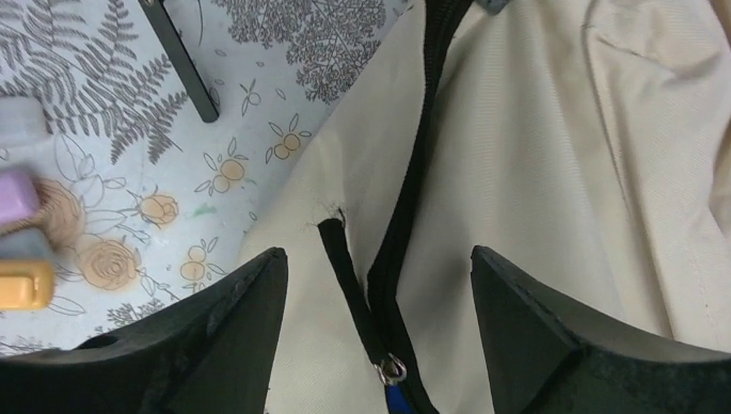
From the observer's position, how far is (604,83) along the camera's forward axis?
0.583ft

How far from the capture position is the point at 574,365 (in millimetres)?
69

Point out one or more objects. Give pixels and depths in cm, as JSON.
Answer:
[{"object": "floral tablecloth", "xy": [30, 22], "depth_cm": 22.7}, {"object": "thin black stand leg", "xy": [163, 33], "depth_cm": 22.4}]

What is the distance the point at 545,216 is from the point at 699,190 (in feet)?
0.321

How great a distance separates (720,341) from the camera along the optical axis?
215 millimetres

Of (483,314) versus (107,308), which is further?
(107,308)

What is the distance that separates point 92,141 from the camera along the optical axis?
0.241 m

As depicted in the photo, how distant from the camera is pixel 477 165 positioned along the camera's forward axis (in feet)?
0.532

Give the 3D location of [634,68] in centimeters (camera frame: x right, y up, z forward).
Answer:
(10.8, 5.6, 18.0)

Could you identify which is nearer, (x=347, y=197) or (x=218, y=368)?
(x=218, y=368)

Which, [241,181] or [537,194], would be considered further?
[241,181]

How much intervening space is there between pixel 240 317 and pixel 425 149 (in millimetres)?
93

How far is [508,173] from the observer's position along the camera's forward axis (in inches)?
6.37

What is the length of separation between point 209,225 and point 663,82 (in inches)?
9.17

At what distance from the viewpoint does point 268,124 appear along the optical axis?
0.860ft

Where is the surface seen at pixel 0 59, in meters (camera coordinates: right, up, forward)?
(-0.177, 0.072, 0.226)

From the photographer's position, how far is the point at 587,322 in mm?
83

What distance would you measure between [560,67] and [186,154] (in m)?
0.192
